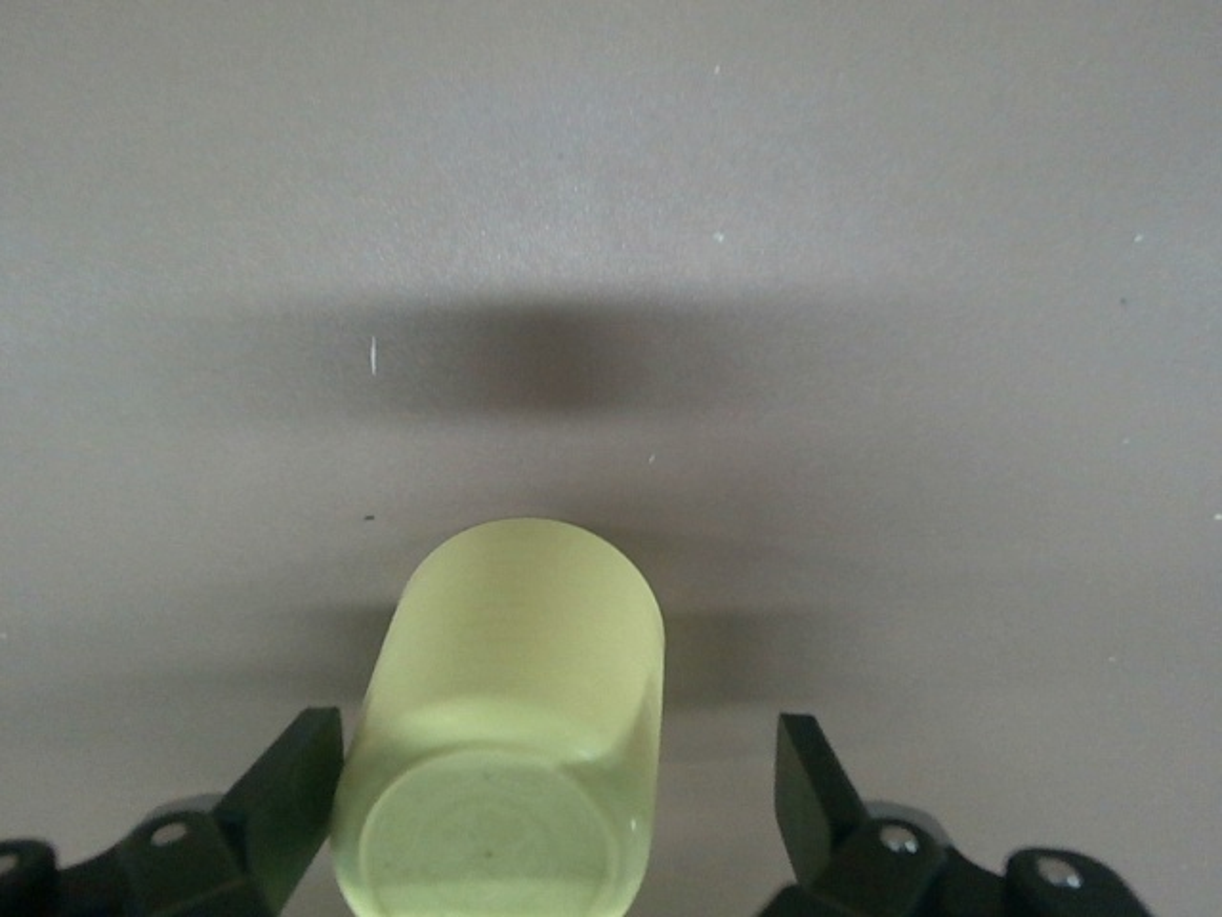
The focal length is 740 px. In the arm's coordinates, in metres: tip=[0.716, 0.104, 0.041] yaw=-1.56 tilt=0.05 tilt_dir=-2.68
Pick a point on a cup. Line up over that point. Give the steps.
Cup: pixel (516, 707)
Where the gripper would land: (567, 730)
Offset right in the picture ≈ -0.008 m
Offset up in the picture ≈ 0.022 m
Picture right, in the arm's axes = (cos(yaw), sin(yaw)) = (cos(-1.56), sin(-1.56)) = (0.011, -1.000)
Picture up, in the arm's axes = (-sin(yaw), cos(yaw)) = (1.000, 0.011)
Move = offset right × picture right + offset up × picture up = -0.008 × (0.011, -1.000) + 0.022 × (1.000, 0.011) = (0.022, 0.008) m
Goal = tip + move = (0.716, 0.104) + (0.022, 0.008) = (0.738, 0.112) m
Length of the move = √(0.022² + 0.008²) = 0.023 m
Already lined up (within 0.02 m)? 0.023 ≥ 0.02, so no
